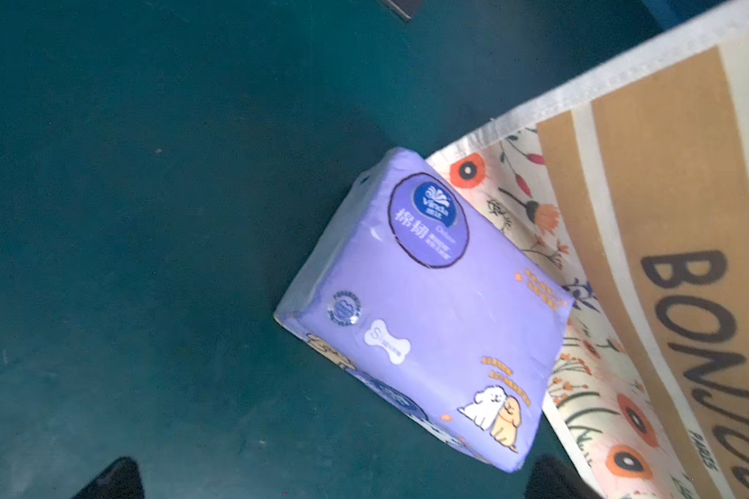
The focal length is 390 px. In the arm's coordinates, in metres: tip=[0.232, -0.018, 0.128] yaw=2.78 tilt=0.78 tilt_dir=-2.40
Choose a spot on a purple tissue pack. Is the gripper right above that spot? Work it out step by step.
Purple tissue pack: pixel (418, 300)
Where the gripper would land: (243, 375)
Offset right in the image ~ 0.064 m
Offset up in the image ~ 0.034 m
Image right, in the arm's axes = (cos(yaw), sin(yaw)) = (cos(2.78), sin(2.78)) = (-0.935, 0.354)
Image up, in the arm's axes = (-sin(yaw), cos(yaw)) = (-0.354, -0.935)
Move = offset right * image right + offset up * image up = 0.064 * (-0.935, 0.354) + 0.034 * (-0.354, -0.935) = (-0.072, -0.009) m
New position = tip + move = (0.232, -0.018) + (-0.072, -0.009) = (0.160, -0.027) m
Distance to move = sqrt((-0.072)**2 + (-0.009)**2) = 0.073 m
Lined up (within 0.02 m)? 0.073 >= 0.02, so no
